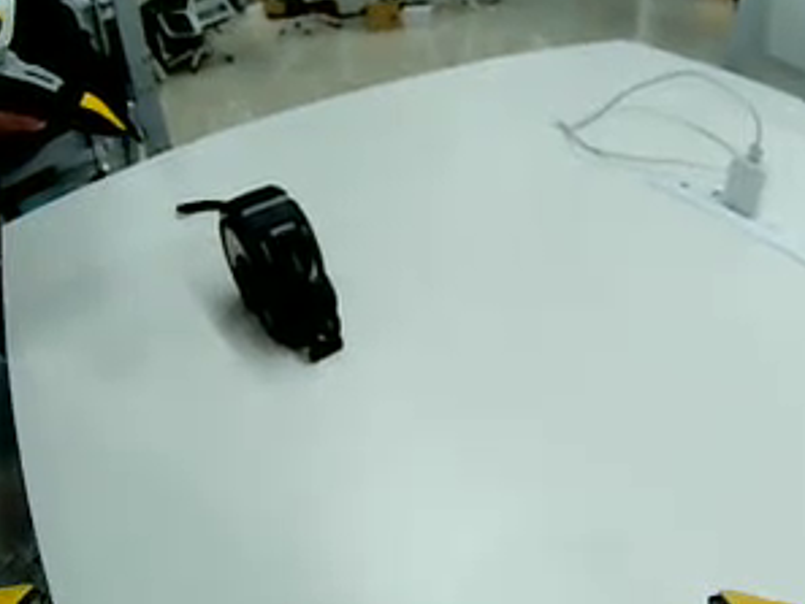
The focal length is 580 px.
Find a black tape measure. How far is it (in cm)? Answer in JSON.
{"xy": [275, 261], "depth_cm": 33.1}
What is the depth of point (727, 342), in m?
0.331
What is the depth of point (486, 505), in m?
0.260
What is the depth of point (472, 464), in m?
0.279
